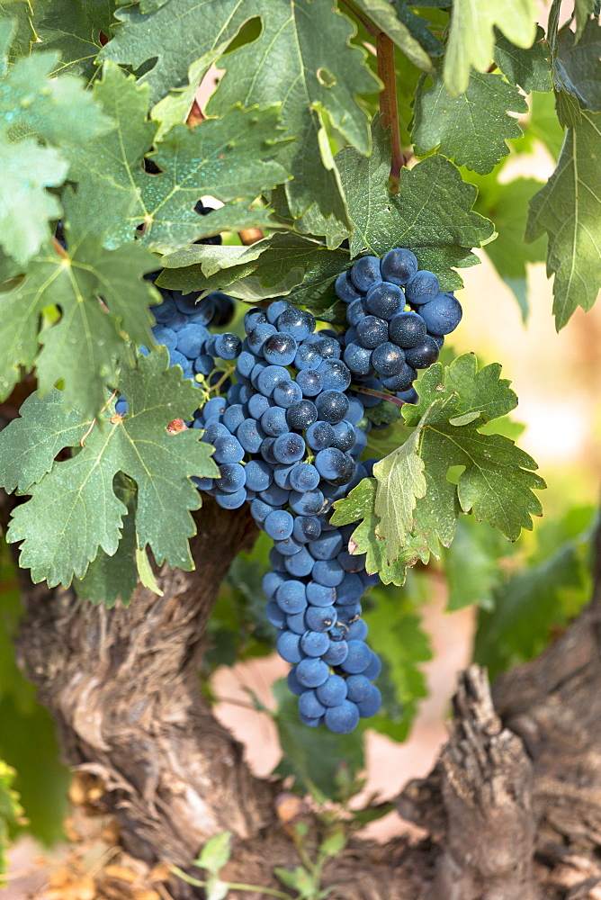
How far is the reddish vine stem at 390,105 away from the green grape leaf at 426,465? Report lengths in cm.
16.3 centimeters

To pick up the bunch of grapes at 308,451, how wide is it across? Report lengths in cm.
11.5 centimeters

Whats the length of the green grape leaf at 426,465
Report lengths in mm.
103 millimeters

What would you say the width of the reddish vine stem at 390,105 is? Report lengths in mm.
7 millimeters

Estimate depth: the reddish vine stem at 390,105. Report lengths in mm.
512 millimeters

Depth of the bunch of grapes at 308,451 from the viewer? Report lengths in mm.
506 millimeters

